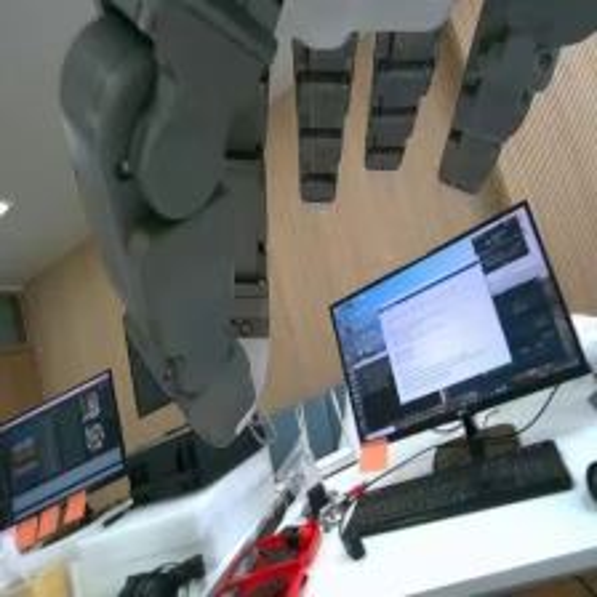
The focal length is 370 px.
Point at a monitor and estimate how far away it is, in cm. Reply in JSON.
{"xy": [481, 321], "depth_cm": 88.5}
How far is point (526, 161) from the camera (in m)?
2.178
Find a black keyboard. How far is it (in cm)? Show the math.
Pixel: (537, 470)
Edges: (347, 517), (561, 464)
Apparent span = √((561 − 347)² + (517 − 464)²) = 220 px
Actual span ≈ 43.6 cm
Depth = focal length × actual span ÷ apparent span = 370 × 43.6 ÷ 220 = 73.3 cm
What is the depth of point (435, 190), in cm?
262.5
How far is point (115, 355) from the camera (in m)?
3.572
